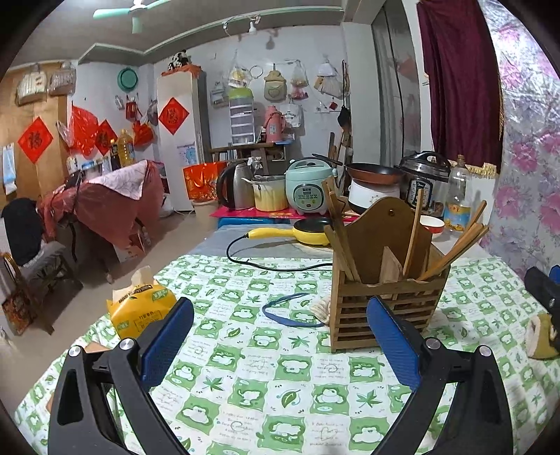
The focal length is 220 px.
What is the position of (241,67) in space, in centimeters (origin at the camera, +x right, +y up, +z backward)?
(-45.3, 194.2, -184.6)

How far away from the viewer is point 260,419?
0.562ft

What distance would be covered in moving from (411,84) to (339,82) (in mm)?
836

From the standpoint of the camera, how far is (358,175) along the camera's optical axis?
75.5 cm

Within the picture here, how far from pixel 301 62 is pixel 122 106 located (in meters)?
2.22

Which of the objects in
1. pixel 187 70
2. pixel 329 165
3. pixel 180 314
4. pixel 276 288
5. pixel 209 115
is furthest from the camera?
pixel 209 115

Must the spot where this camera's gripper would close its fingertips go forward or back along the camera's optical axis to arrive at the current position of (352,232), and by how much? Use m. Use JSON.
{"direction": "forward", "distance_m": 0.127}

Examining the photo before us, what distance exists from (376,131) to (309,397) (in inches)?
89.85

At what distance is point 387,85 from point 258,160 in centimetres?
161.3

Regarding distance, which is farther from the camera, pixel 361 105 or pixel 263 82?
pixel 263 82

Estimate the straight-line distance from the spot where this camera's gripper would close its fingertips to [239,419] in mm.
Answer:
173

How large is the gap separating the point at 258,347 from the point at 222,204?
2.664 ft

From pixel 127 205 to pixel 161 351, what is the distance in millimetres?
1685

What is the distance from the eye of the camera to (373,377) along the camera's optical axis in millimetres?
212

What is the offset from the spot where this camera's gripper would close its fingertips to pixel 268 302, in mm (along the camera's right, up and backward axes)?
(-22, -78, -237)

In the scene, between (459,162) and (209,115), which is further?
(209,115)

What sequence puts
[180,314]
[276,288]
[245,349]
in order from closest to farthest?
[180,314] → [245,349] → [276,288]

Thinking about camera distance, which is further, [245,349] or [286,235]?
[286,235]

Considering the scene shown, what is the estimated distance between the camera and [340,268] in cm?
21.7

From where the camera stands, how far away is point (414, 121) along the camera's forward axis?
5.754ft

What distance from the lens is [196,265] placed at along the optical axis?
530 millimetres

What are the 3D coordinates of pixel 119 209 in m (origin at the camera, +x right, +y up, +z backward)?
(-1.168, 0.214, -1.225)

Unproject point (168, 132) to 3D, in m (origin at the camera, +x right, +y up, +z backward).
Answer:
(-1.288, 1.207, -1.995)

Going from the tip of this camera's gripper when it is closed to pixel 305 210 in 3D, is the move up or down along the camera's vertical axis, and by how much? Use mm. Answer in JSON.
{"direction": "up", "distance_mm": 148}

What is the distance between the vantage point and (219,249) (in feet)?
2.08

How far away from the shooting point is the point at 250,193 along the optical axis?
97.9 cm

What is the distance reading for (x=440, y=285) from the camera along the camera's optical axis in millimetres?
208
